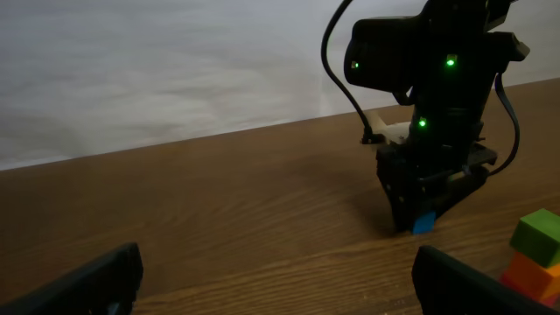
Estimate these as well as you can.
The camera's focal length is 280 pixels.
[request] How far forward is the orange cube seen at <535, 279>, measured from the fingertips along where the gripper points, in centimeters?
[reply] About 10.0 centimeters, forward only.
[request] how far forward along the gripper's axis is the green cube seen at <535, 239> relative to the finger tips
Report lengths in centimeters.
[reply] Around 10.6 centimeters to go.
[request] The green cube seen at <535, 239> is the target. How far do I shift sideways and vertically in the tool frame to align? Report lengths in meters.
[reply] It's 0.193 meters to the right and 0.076 meters down in the gripper's frame.
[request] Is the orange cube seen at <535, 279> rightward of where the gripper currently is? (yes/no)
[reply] yes
